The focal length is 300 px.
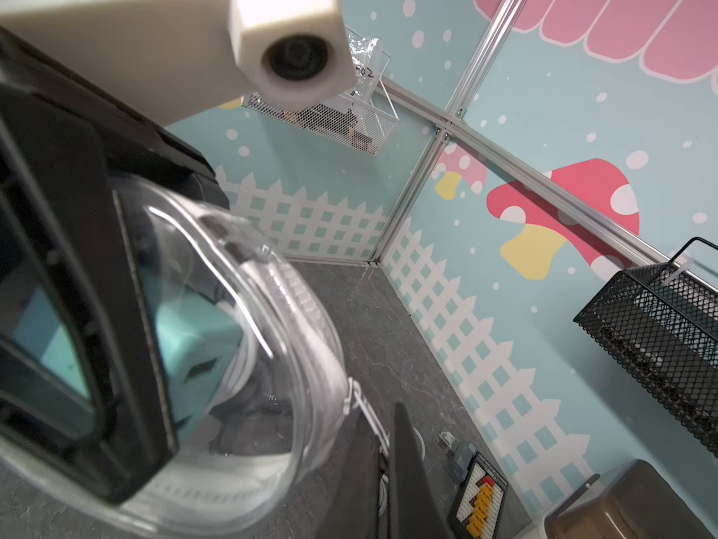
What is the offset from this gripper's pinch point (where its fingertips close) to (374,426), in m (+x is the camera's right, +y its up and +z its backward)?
(0.020, -0.188, -0.397)

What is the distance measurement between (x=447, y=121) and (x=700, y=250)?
0.539 meters

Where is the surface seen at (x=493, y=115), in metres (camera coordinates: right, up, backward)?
(0.315, 0.336, -0.675)

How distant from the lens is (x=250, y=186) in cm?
68.4

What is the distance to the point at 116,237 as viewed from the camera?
0.237 feet

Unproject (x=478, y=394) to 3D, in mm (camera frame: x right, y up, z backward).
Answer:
(267, -257, -661)

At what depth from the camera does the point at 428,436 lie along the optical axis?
548 mm

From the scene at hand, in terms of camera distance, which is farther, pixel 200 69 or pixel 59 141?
pixel 200 69

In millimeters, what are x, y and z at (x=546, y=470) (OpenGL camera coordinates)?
(342, -339, -535)

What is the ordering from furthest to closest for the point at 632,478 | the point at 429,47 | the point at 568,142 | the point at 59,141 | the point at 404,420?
the point at 429,47 > the point at 568,142 > the point at 632,478 > the point at 404,420 > the point at 59,141

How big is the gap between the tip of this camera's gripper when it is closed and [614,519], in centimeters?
40.0

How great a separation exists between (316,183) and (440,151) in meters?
0.343

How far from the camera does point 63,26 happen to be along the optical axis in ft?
0.247

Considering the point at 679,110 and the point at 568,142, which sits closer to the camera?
the point at 679,110

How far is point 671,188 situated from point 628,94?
0.547 feet

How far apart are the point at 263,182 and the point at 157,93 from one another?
623mm

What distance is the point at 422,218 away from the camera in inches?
33.18

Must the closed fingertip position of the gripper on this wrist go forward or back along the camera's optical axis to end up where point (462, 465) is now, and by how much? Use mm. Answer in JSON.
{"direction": "forward", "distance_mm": 412}

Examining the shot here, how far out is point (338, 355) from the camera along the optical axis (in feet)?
0.324

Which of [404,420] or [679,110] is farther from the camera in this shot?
[679,110]

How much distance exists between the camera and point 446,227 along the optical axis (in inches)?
30.36

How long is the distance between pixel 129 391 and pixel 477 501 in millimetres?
571

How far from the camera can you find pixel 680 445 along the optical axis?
15.58 inches

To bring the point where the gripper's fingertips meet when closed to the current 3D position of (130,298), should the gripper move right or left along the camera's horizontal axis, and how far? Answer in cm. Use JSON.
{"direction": "left", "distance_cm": 5.7}

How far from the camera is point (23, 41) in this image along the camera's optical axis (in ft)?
0.246

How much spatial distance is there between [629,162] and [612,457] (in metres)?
0.442

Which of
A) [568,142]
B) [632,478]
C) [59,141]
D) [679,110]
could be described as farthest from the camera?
[568,142]
